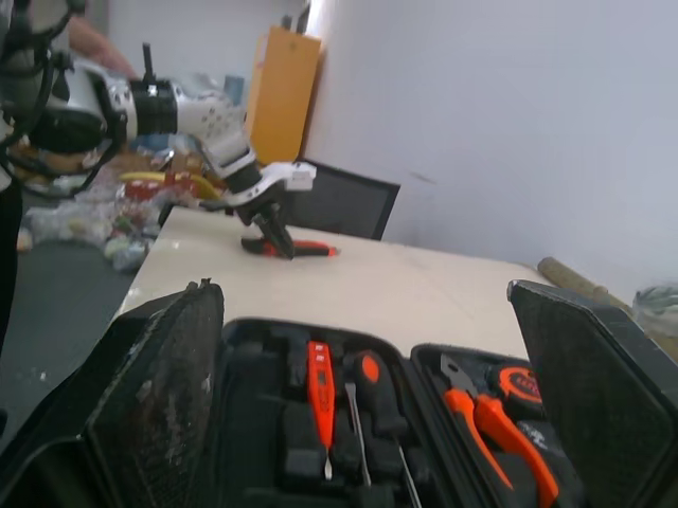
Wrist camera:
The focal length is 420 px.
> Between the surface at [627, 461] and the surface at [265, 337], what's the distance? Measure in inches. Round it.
11in
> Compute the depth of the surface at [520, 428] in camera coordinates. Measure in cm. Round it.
28cm
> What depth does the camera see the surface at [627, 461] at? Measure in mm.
61mm
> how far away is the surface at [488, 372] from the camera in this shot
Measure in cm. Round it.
35cm
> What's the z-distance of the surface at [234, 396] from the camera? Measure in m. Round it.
0.27m
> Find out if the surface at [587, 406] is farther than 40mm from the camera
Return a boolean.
true
